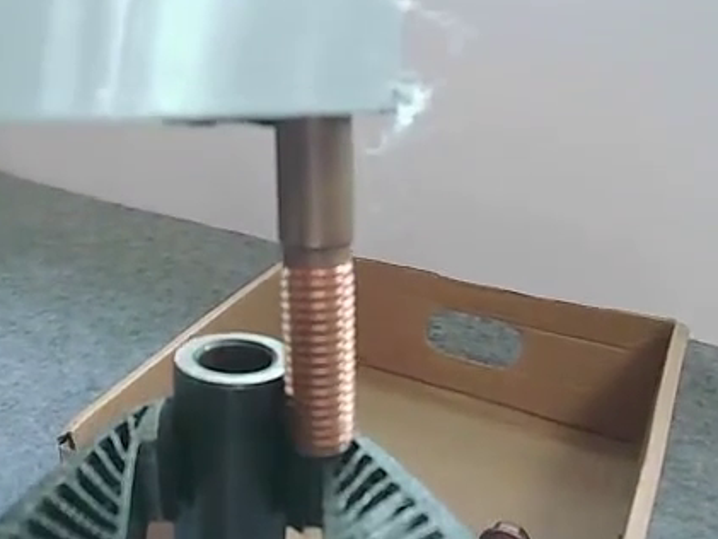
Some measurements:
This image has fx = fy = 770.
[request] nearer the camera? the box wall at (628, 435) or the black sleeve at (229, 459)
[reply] black sleeve
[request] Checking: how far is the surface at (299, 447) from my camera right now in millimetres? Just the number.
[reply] 111
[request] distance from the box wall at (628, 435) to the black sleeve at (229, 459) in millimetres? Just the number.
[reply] 284
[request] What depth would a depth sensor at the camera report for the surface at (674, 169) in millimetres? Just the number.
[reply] 409
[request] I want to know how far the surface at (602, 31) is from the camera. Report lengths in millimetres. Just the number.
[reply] 399
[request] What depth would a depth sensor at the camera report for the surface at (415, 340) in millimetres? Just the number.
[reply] 384
